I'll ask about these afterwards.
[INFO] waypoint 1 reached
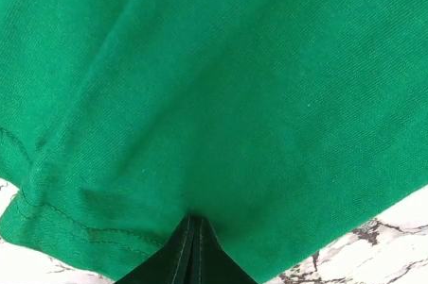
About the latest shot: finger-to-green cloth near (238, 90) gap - 6 centimeters
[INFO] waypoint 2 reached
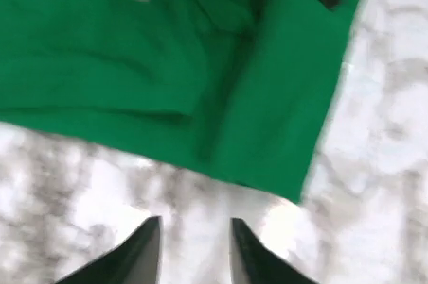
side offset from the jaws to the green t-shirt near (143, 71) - 4 centimeters to the left
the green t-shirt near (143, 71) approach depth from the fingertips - 15 centimeters
